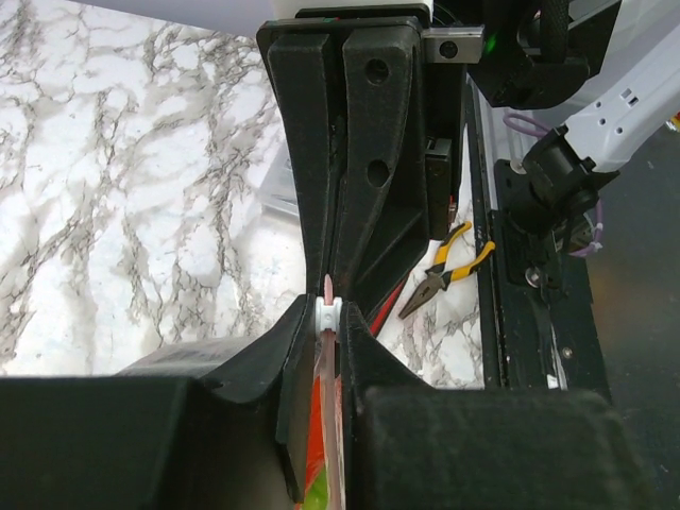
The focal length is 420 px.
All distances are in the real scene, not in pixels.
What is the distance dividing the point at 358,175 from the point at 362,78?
0.106ft

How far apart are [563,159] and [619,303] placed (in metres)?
0.221

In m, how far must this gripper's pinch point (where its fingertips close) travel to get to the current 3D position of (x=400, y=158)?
0.066

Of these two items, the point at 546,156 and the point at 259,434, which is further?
the point at 546,156

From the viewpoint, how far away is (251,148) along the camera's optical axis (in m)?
0.550

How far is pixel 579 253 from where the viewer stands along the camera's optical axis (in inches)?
21.83

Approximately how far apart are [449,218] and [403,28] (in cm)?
8.9

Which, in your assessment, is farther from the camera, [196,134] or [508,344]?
[196,134]

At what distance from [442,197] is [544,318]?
1.285ft

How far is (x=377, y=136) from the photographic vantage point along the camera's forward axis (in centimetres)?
14.1

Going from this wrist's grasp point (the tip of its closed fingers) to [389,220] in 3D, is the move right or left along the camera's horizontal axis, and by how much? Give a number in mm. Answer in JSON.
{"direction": "right", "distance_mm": 26}

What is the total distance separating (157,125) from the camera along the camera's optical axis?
543mm

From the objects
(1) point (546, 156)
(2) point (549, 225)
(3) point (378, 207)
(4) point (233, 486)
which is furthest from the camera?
(2) point (549, 225)

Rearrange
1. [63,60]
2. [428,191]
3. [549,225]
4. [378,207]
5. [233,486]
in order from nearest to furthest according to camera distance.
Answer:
[233,486], [378,207], [428,191], [549,225], [63,60]

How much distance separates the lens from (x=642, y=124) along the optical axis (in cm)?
38.1

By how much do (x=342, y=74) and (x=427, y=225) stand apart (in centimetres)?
7.6

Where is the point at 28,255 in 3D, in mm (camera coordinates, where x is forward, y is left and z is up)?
(436, 334, 5)

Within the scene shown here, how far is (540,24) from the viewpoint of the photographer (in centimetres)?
21.3

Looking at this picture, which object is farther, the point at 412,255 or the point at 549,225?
the point at 549,225

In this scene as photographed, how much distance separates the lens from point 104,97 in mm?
551

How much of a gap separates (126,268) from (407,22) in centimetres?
41.5

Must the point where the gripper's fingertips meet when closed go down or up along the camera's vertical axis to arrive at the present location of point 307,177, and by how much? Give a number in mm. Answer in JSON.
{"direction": "up", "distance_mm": 50}

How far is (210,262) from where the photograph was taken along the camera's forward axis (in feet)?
1.530

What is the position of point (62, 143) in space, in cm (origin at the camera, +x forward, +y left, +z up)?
(50.6, 34.5, 14.3)

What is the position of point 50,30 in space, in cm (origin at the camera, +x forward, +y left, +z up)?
(59.0, 41.9, 32.9)

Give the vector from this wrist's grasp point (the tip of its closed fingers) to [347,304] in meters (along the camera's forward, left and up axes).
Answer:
(-0.014, -0.008, 0.004)

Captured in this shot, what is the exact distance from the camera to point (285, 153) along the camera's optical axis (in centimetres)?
54.8
